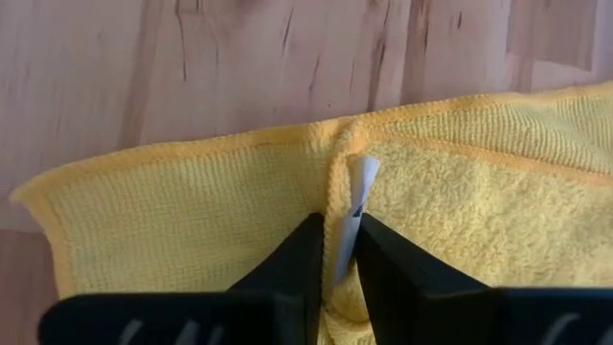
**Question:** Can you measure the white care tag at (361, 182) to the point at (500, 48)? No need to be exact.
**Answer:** 8 centimetres

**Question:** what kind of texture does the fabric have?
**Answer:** fine ribbed knit or weave

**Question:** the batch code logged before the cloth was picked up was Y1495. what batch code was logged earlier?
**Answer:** the batch code logged was Y1495.

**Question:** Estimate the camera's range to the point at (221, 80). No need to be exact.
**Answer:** 11 centimetres

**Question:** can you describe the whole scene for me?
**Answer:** a yellow cloth with a slightly darker stitched edge is lying on a wooden surface with visible grain. dark gripper fingers reach in from the bottom and hold a raised fold of the cloth, where a small white tag sticks out.

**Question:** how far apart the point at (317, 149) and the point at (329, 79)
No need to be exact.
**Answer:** 3 centimetres

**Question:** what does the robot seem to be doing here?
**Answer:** handling or folding a cloth

